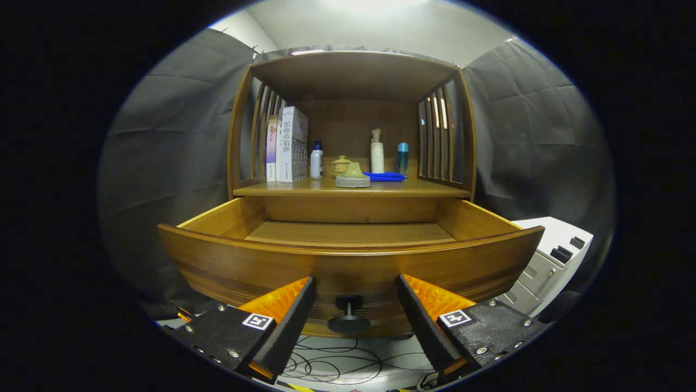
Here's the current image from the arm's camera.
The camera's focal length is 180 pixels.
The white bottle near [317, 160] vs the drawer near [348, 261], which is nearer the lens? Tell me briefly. Closer: the drawer
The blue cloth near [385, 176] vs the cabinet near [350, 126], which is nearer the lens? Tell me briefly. Closer: the blue cloth
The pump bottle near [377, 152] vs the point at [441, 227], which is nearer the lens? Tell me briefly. Closer: the point at [441, 227]
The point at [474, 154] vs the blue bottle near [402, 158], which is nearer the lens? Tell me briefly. Closer: the point at [474, 154]
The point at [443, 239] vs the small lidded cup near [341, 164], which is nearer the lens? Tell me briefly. Closer: the point at [443, 239]
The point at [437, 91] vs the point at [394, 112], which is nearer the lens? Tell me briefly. Closer: the point at [437, 91]
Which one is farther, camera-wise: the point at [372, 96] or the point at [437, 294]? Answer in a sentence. I think the point at [372, 96].
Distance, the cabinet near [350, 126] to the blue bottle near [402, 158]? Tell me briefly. Roughly 24.7 centimetres.
